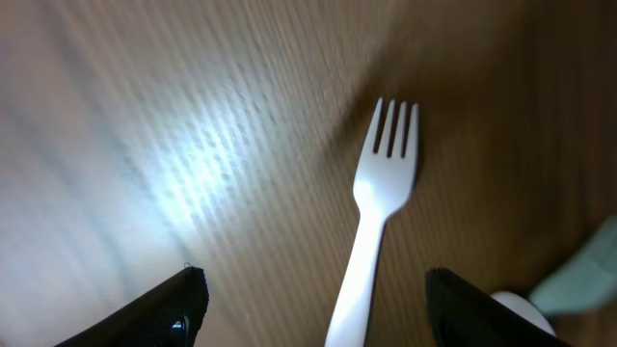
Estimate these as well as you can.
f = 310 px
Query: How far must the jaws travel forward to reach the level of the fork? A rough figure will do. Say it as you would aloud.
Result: Six centimetres
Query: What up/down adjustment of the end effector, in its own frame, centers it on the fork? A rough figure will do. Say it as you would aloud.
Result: One centimetre up
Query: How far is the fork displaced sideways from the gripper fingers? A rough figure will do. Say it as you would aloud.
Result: Four centimetres to the right
